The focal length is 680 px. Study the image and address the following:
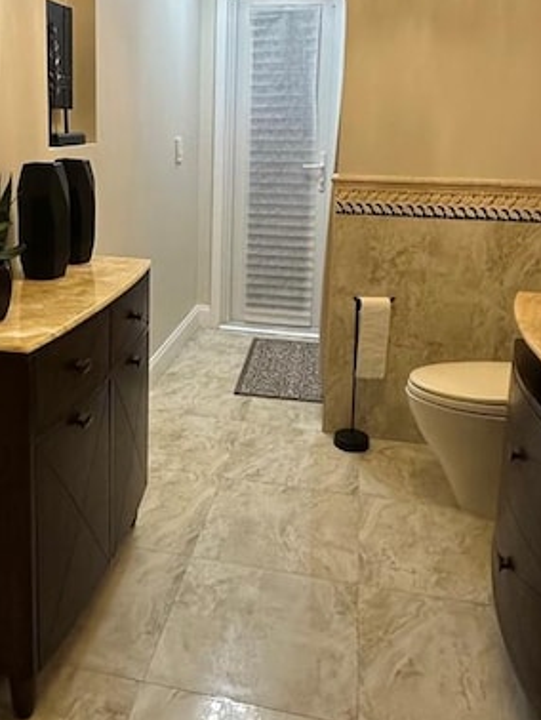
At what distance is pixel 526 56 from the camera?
8.40 ft

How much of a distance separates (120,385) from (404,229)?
144 cm

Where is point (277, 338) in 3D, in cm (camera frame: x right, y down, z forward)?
(2, -16, 423)

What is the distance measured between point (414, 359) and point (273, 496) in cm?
84

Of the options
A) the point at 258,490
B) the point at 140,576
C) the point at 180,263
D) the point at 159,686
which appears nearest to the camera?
the point at 159,686

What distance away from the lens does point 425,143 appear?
2.70m

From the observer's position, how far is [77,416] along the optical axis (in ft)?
5.24

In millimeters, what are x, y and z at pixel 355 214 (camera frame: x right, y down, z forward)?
(335, -612, 2799)

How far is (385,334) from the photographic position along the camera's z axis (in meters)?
2.84

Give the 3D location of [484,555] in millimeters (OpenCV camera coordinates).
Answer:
(641, 572, 2373)

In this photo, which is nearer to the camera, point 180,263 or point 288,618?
point 288,618

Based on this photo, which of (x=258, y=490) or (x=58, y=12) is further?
(x=258, y=490)

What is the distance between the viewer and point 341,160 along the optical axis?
2766 millimetres

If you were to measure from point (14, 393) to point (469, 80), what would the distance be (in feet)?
6.99

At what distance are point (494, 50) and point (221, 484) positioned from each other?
6.31ft

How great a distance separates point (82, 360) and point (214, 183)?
265cm

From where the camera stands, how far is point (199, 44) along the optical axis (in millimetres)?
3678

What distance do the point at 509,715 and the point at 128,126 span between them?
2275 mm

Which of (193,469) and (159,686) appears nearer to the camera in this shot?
(159,686)

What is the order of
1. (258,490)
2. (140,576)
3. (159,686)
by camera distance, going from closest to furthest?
(159,686) < (140,576) < (258,490)

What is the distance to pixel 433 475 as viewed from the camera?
111 inches

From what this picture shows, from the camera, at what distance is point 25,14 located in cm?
174

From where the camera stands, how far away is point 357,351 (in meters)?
2.86
